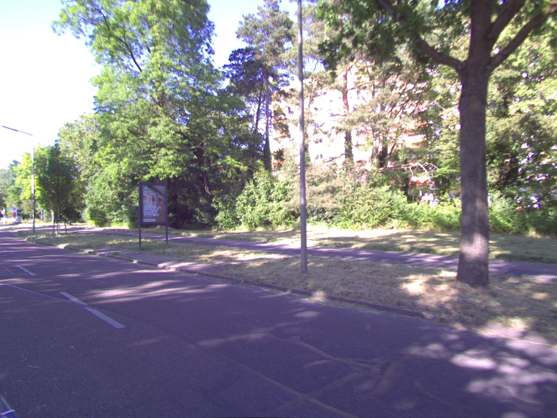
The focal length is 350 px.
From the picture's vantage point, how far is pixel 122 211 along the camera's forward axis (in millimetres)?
36436

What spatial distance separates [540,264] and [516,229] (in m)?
11.5

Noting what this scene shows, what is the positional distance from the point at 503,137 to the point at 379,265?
1342 centimetres

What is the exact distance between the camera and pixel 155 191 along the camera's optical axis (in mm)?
16068

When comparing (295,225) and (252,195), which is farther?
(252,195)

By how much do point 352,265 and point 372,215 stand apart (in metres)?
12.8

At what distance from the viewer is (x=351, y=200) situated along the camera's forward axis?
71.7 feet

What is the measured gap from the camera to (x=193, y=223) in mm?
29806

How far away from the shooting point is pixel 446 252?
12.4 meters

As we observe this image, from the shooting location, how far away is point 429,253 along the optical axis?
1256 centimetres

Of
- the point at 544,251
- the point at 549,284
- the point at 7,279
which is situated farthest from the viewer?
the point at 544,251

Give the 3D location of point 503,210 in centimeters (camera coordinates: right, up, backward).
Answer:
(1420, -10, -2303)

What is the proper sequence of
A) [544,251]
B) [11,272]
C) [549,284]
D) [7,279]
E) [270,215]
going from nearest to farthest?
[549,284] < [7,279] < [11,272] < [544,251] < [270,215]

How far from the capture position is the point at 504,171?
21795 mm

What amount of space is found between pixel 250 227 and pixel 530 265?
18.9m

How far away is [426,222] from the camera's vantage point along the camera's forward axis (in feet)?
71.0

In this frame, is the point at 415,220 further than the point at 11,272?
Yes

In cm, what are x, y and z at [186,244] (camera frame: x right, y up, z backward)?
(-459, -169, -1703)

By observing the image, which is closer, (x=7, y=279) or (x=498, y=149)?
(x=7, y=279)

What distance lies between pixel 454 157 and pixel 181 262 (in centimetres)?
1729

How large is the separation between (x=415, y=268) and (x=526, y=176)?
18.1m

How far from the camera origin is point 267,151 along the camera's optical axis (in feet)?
102

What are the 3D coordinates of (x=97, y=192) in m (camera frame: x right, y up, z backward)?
(-18.12, 1.63, -33.72)
